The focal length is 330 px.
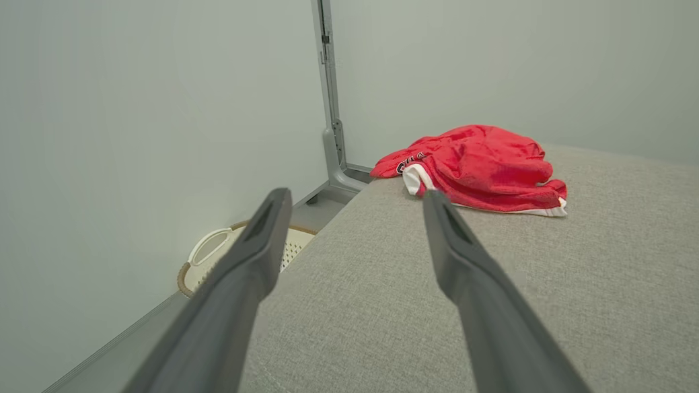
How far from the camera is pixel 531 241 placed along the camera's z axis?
31.4 cm

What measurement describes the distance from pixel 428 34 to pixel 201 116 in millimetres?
569

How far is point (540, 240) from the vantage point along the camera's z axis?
0.312 m

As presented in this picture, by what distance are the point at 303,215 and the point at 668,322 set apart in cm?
88.0

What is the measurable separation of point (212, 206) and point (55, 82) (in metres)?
0.347

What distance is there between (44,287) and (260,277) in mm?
606

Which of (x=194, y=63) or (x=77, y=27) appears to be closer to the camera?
(x=77, y=27)

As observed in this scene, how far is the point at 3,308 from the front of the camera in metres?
0.442

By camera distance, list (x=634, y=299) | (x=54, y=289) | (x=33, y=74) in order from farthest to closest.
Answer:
(x=54, y=289), (x=33, y=74), (x=634, y=299)

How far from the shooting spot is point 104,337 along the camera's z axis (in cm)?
57.5

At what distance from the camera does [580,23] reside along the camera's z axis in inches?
25.00

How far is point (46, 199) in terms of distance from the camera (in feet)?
1.491

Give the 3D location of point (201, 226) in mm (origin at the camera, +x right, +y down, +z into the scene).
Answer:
(-312, 63, 688)

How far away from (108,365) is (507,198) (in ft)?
2.309

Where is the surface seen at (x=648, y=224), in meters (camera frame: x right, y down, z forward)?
(0.287, 0.027, 0.313)

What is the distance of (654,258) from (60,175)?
71.4 cm

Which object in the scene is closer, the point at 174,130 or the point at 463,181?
the point at 463,181

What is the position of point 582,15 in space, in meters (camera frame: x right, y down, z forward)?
(0.463, -0.359, 0.627)

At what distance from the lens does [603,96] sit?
0.672m

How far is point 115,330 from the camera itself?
1.932 feet

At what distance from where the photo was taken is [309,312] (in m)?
0.288

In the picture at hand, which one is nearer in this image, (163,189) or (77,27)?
(77,27)

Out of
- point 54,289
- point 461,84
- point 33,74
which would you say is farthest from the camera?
point 461,84
